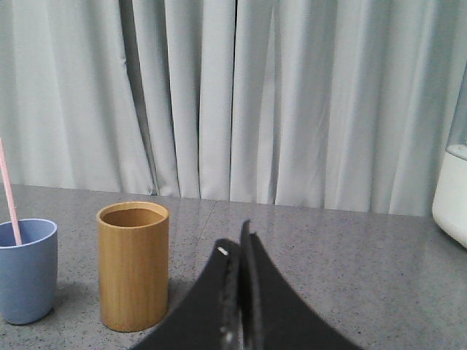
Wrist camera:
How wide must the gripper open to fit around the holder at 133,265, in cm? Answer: About 7.7 cm across.
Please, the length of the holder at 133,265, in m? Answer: It measures roughly 0.151 m.
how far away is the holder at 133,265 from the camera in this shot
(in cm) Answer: Depth: 39.5 cm.
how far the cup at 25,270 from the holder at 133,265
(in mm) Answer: 117 mm
